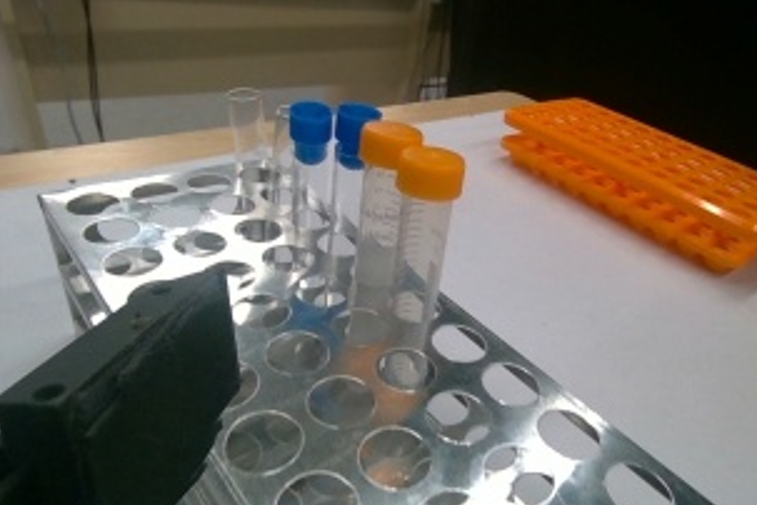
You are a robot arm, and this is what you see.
the orange cap at (x=430, y=168) breadth = 0.020 m
nearer the camera, the orange rack or the orange cap at (x=430, y=168) = the orange cap
